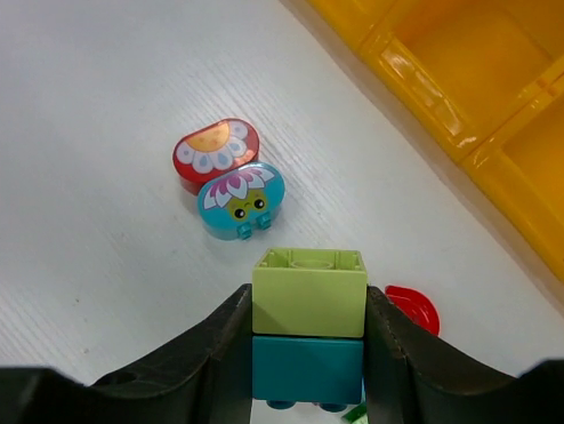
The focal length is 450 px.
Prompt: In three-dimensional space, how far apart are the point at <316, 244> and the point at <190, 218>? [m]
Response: approx. 0.096 metres

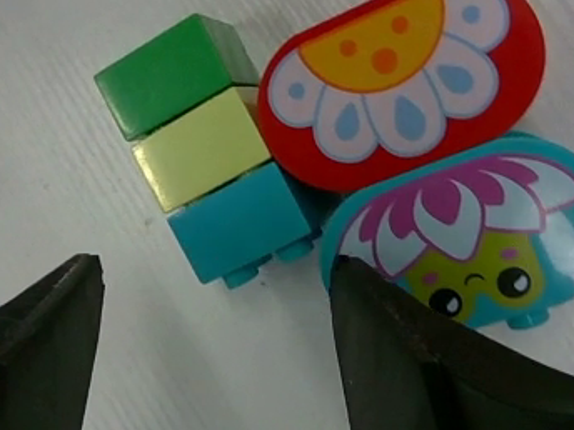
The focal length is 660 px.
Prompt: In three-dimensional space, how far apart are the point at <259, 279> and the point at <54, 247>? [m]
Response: approx. 0.067 metres

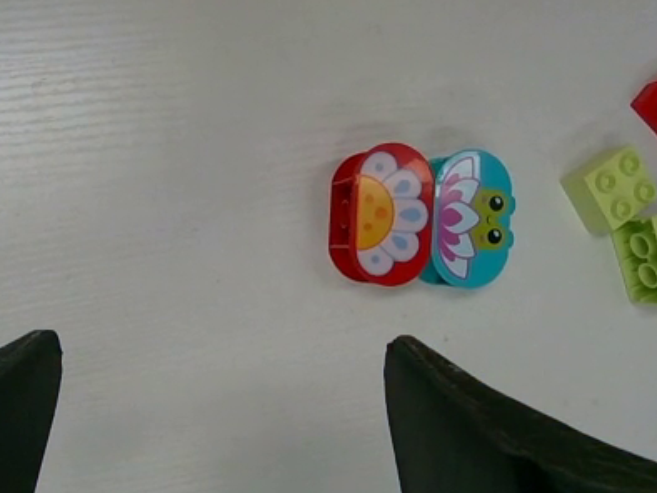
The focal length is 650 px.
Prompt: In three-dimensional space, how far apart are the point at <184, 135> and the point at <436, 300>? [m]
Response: approx. 0.147 metres

